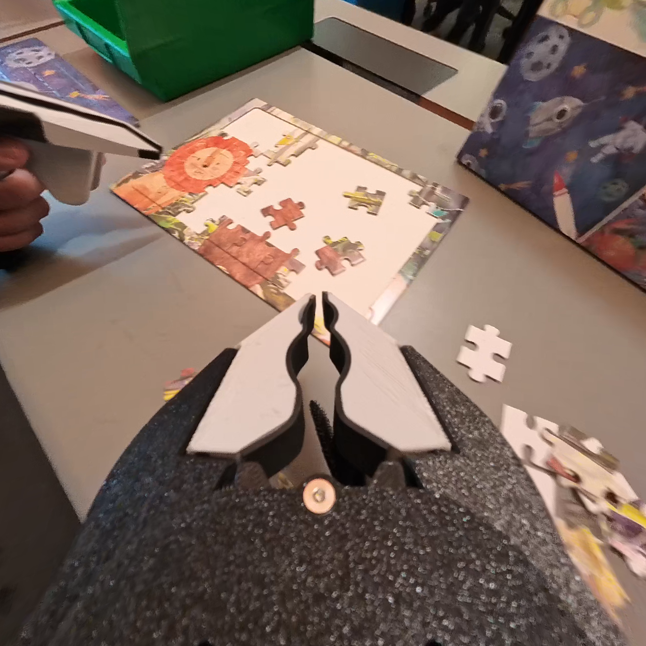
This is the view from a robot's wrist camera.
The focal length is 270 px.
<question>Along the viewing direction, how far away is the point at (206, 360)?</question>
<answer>7.9 in.</answer>
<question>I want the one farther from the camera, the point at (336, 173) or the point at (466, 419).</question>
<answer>The point at (336, 173).</answer>
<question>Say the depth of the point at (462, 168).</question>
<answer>11.7 in.</answer>
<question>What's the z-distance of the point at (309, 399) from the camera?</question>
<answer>7.5 in.</answer>
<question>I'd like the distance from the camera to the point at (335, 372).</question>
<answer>7.8 in.</answer>
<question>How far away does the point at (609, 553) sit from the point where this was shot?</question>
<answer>6.0 in.</answer>
